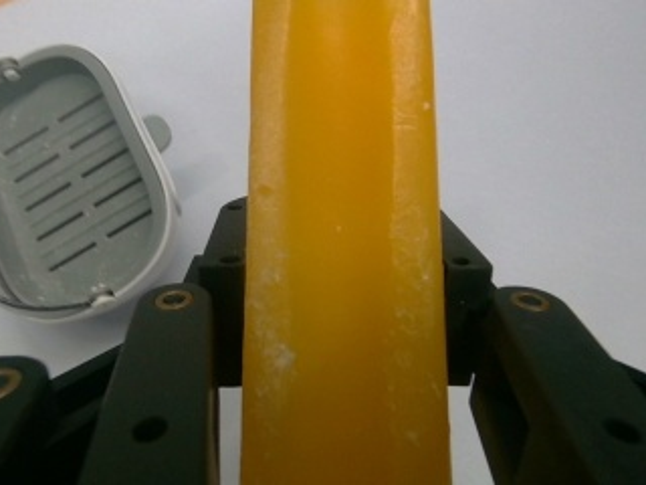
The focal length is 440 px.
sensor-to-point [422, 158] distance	77 millimeters
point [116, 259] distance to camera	188 millimeters
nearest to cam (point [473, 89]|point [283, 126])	point [283, 126]
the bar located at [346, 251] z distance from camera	73 millimeters
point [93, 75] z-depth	198 millimeters
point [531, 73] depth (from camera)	295 millimeters
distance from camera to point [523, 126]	282 millimeters
